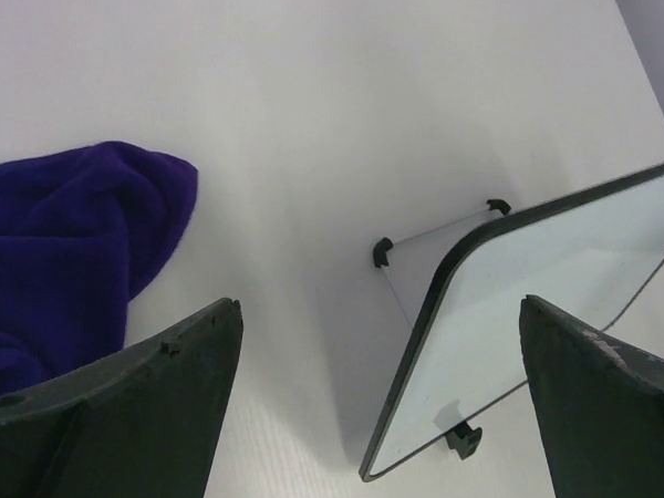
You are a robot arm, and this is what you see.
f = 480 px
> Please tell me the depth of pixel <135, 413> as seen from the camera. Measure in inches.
3.5 inches
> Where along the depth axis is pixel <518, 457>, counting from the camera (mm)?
379 millimeters
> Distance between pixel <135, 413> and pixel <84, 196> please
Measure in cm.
22.4 centimeters
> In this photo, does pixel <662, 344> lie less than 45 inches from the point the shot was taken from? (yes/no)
Yes
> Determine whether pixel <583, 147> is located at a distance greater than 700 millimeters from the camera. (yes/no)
No
